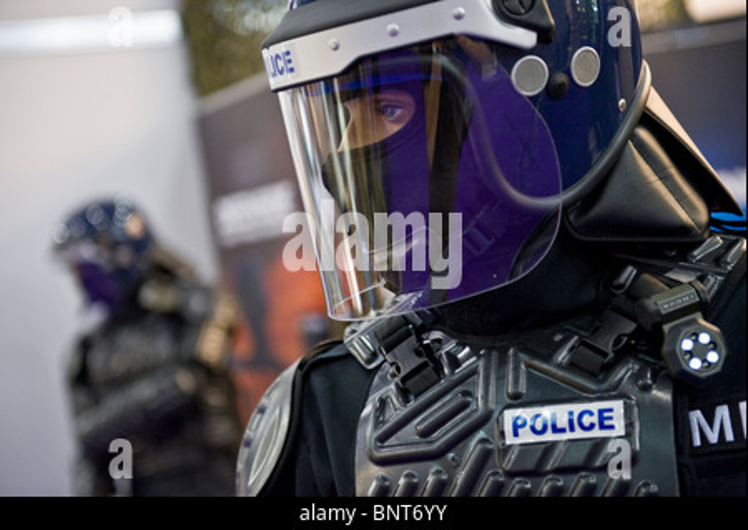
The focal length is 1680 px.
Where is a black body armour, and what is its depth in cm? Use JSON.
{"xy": [522, 399], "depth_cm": 161.8}
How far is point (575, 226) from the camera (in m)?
1.649
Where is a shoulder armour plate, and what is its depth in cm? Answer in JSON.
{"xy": [265, 436], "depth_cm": 176.4}
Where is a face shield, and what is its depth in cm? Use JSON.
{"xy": [423, 176], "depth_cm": 166.2}
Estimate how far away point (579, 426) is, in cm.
158.7
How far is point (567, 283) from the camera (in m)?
1.667
